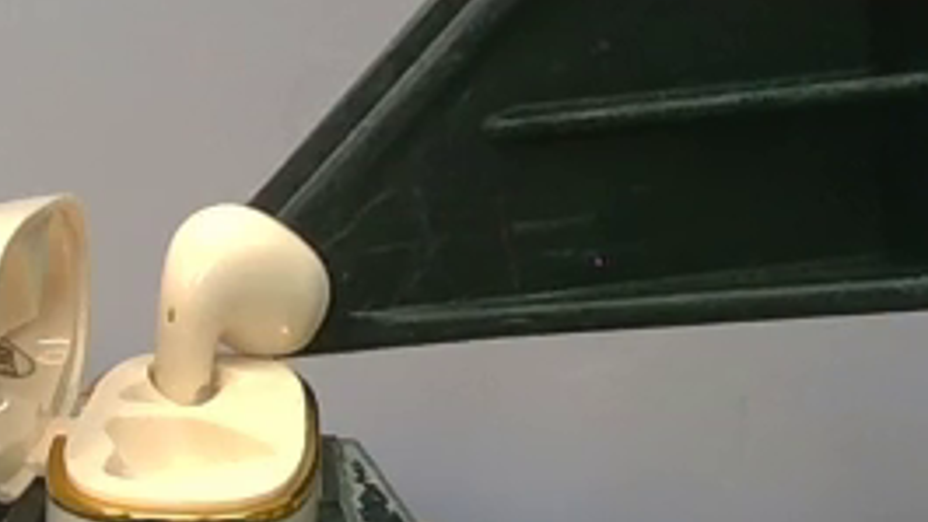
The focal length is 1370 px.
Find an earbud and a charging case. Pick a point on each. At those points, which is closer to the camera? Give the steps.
Earbud: at (239, 282), depth: about 13.9 cm
Charging case: at (180, 509), depth: about 10.4 cm
Compare the depths: 10.4 < 13.9
Closer to the camera: charging case
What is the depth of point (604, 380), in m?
0.715
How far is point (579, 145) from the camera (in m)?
0.155
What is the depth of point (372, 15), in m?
0.703
